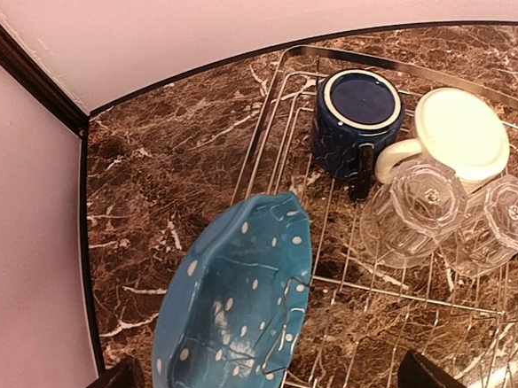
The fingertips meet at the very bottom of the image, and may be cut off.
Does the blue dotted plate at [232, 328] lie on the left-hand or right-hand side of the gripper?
left
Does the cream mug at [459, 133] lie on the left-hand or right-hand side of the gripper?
right
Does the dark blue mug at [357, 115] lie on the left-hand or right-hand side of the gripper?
right
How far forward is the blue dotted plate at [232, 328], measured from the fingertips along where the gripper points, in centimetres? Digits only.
8.4
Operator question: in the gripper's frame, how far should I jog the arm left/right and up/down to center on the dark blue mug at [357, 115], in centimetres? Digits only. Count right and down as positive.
7.5, -6.5
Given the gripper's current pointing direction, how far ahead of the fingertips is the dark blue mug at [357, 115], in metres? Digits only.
0.193
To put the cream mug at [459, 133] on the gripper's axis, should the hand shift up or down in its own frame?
up
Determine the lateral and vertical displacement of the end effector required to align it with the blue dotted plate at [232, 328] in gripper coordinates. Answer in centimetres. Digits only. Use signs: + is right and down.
-2.4, 6.2
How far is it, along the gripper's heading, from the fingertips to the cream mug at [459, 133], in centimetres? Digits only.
17.3
